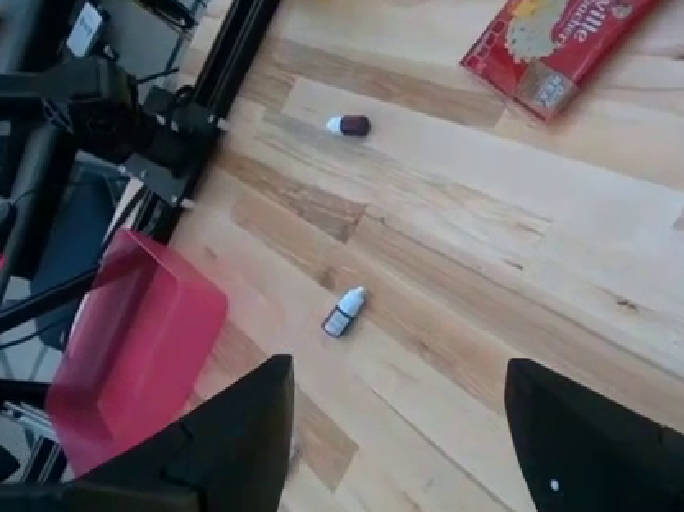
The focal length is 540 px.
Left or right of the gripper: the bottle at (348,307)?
left
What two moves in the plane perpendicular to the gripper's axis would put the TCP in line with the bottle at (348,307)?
0.015 meters to the left and 0.115 meters down
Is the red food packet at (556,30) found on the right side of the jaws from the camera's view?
yes
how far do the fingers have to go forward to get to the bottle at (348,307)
approx. 0.314 meters
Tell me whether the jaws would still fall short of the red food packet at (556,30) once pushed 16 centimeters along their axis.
yes
